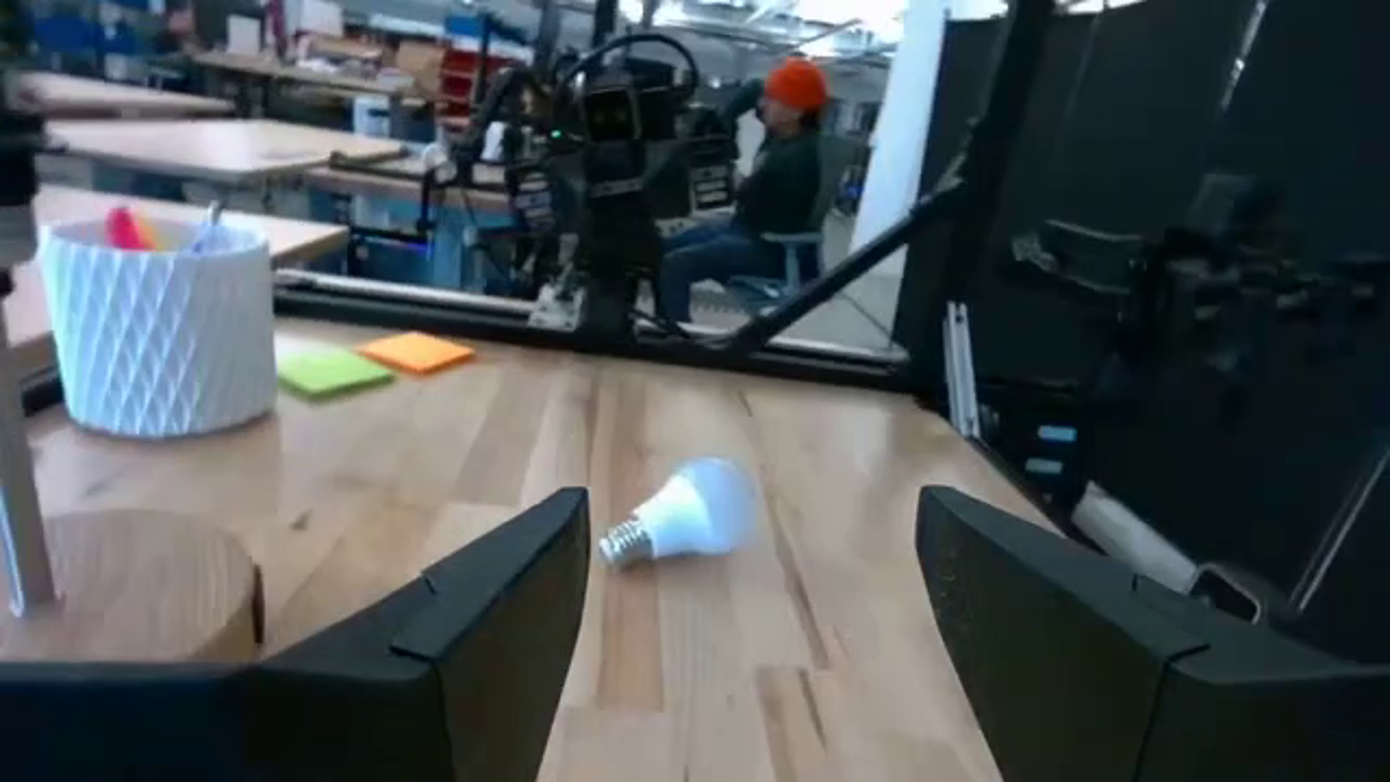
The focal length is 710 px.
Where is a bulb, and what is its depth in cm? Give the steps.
Pixel: (685, 515)
Edge pixels: (632, 513), (757, 502)
Apparent size = sqrt((757 - 632)**2 + (513 - 502)**2) = 125 px
Actual size ~ 7.5 cm
Depth = focal length * actual size / apparent size = 710 * 7.5 / 125 = 42.6 cm
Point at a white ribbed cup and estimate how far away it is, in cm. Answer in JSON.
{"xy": [159, 326], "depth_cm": 42.4}
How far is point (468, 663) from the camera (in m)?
0.062
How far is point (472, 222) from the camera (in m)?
2.245
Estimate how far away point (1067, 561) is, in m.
0.078
